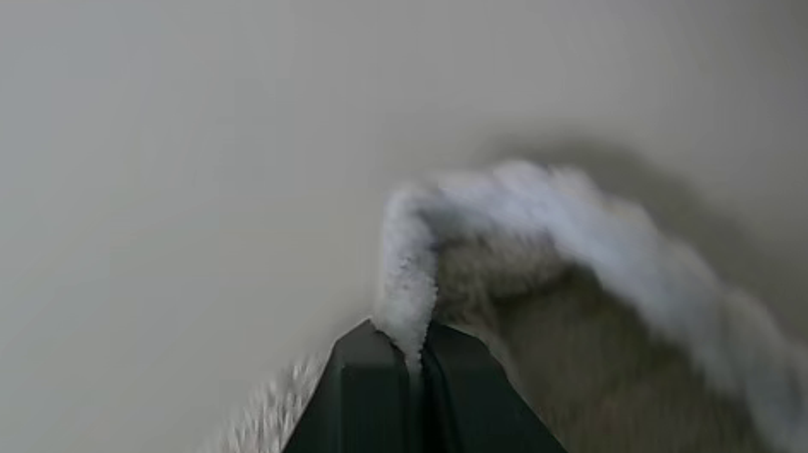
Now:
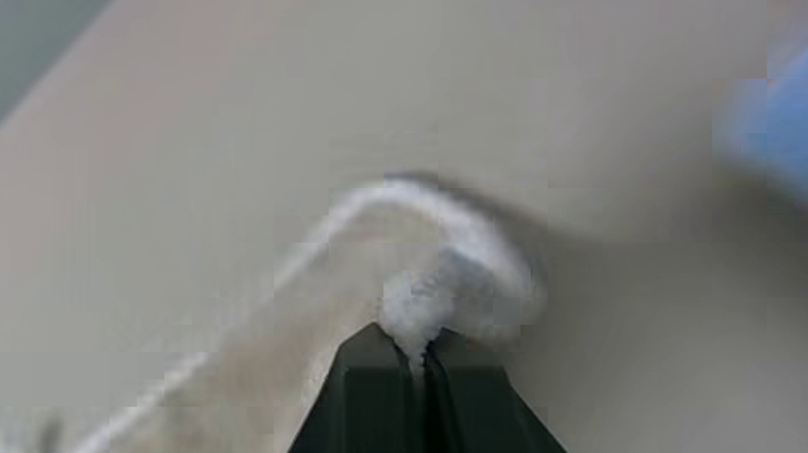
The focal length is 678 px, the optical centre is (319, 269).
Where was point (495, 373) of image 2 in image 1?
on the gripper
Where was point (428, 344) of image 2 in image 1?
on the gripper
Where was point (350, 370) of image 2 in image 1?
on the gripper
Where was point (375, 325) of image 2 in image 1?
on the gripper
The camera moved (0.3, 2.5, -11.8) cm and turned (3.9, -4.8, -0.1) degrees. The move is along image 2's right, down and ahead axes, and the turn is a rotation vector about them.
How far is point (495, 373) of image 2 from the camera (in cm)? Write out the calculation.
Same point in image 1: it moves with the camera, so can't triangulate
Estimated depth ≈ 7.7 cm
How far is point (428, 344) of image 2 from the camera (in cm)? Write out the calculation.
Same point in image 1: it moves with the camera, so can't triangulate
Estimated depth ≈ 8.5 cm
